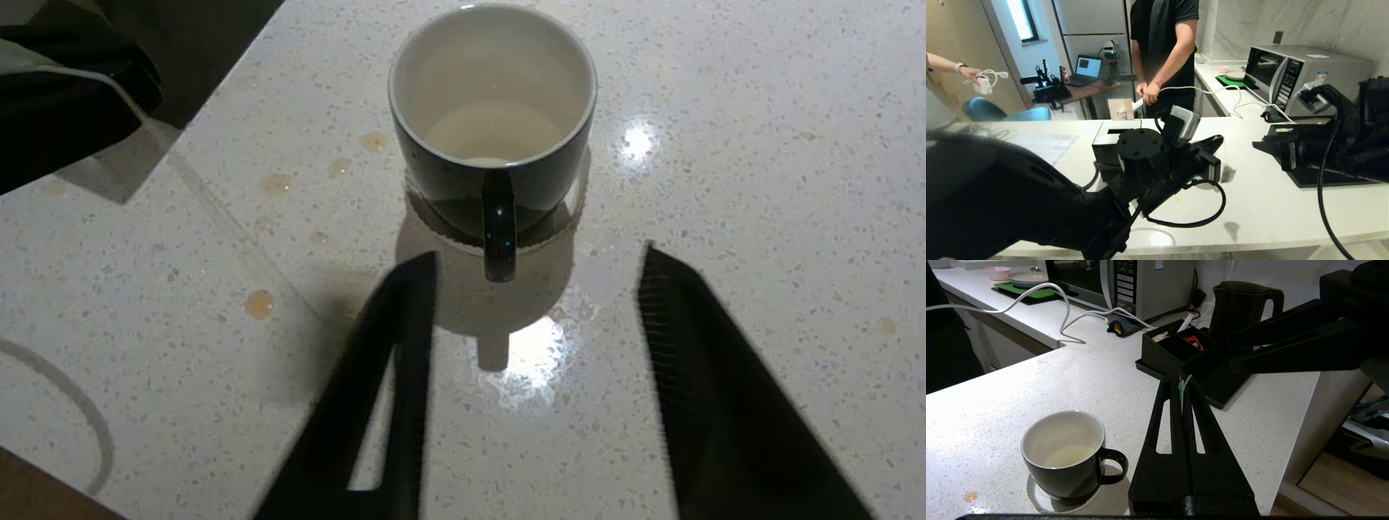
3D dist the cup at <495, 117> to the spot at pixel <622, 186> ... 82 millimeters
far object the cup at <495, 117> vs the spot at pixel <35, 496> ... The spot at pixel <35, 496>
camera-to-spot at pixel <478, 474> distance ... 324 millimeters
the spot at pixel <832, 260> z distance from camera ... 360 millimeters
